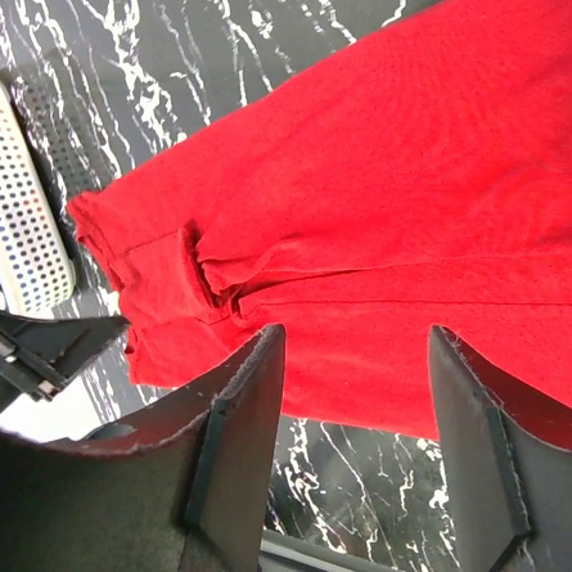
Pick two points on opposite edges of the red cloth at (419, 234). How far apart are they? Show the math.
Actual span ~ 24.9 cm
Edges: (419, 16), (419, 435)
Span in pixels = 435 - 16 = 419 px
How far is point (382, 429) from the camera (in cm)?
36.3
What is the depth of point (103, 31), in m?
0.43
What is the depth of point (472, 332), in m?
0.28
